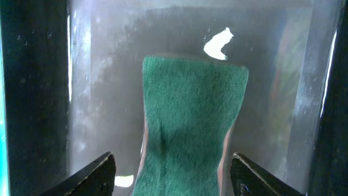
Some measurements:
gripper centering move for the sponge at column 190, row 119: right 0.4 inches, then up 0.9 inches
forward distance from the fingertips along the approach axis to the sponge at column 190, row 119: 0.3 inches
